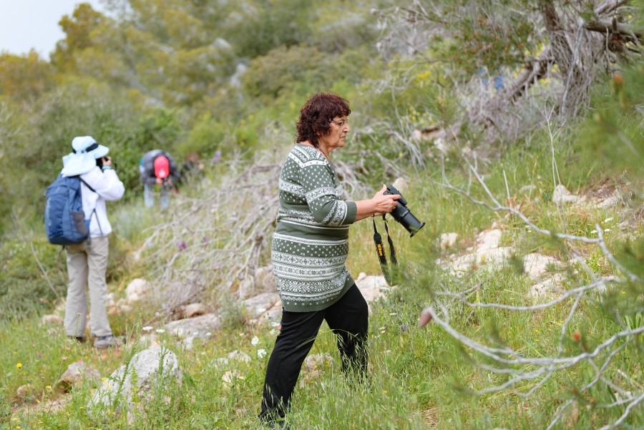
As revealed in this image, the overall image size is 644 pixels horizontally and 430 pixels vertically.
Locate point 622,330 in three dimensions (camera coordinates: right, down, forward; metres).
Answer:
(1.41, 0.54, 2.95)

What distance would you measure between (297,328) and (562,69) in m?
4.15

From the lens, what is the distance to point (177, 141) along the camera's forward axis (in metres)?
13.6

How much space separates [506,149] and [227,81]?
17.2 m

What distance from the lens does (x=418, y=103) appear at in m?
7.84

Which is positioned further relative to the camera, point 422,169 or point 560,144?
point 422,169

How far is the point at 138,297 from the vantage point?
21.9ft

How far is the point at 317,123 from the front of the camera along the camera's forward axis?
3.15m

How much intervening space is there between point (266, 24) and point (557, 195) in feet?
64.7

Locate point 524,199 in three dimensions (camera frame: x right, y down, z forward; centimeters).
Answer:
(166, -13, 514)

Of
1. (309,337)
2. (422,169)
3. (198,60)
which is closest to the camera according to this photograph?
(309,337)

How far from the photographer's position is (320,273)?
3.11 metres

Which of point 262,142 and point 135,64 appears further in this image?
point 135,64

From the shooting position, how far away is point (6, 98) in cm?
1956

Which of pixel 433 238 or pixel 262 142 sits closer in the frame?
pixel 433 238

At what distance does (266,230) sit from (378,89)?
239cm

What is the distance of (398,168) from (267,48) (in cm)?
1718

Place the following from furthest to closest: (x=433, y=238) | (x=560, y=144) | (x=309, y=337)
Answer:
(x=560, y=144) → (x=309, y=337) → (x=433, y=238)

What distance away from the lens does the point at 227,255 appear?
6539 mm

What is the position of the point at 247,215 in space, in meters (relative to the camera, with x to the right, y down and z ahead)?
(-0.84, 0.00, 7.05)

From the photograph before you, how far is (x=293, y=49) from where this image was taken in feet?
59.6

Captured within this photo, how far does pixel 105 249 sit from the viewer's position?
5656mm

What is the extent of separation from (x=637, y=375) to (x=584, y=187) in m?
2.89
